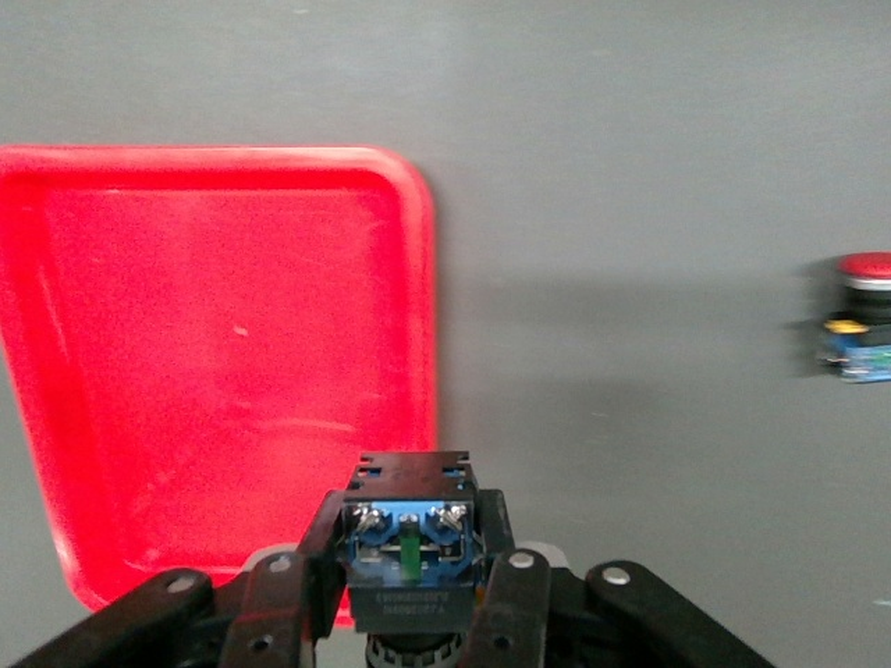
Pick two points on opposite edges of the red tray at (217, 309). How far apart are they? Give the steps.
Real size ≈ 26.7 cm
Opposite edges: (12, 377), (433, 371)
Size in pixels = sqrt((433 - 12)^2 + (377 - 371)^2) = 421 px
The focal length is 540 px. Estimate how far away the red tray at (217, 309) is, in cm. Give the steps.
Depth = focal length * real size / size in pixels = 540 * 26.7 / 421 = 34.2 cm
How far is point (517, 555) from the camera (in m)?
0.118
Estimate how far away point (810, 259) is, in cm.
33.4
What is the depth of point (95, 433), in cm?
37.8
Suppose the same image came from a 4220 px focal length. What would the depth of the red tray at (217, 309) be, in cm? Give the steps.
Depth = focal length * real size / size in pixels = 4220 * 26.7 / 421 = 267.6 cm
